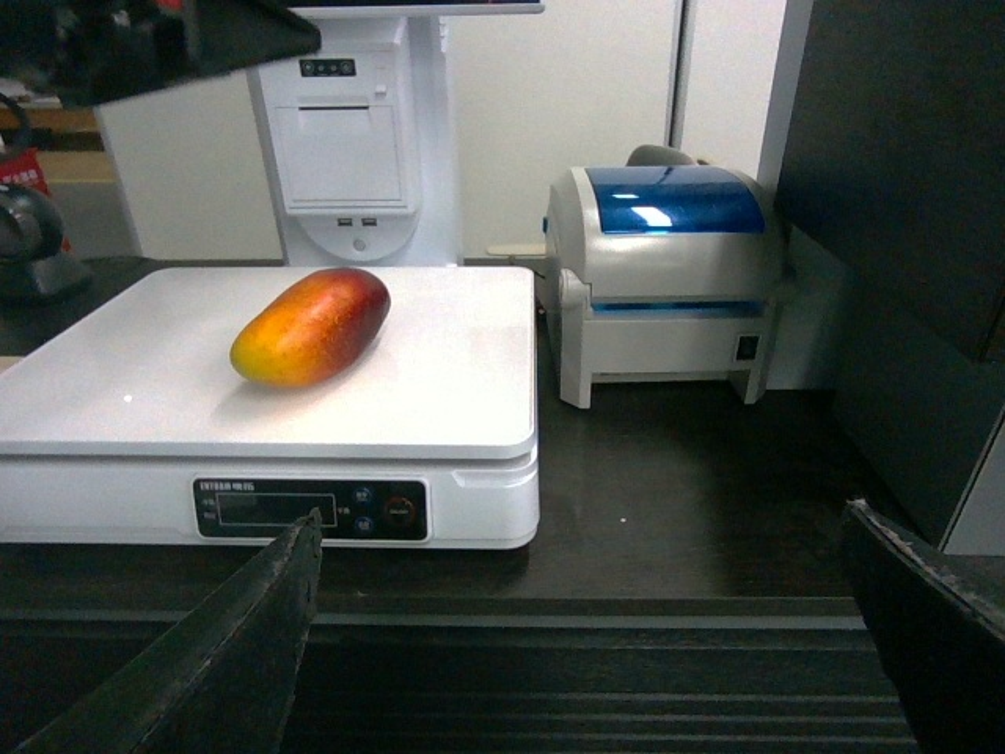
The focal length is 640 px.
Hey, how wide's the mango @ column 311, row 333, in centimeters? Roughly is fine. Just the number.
6
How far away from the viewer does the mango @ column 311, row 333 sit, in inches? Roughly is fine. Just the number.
15
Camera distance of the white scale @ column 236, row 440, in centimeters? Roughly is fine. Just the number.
35
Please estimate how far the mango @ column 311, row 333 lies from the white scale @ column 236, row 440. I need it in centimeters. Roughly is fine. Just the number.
7
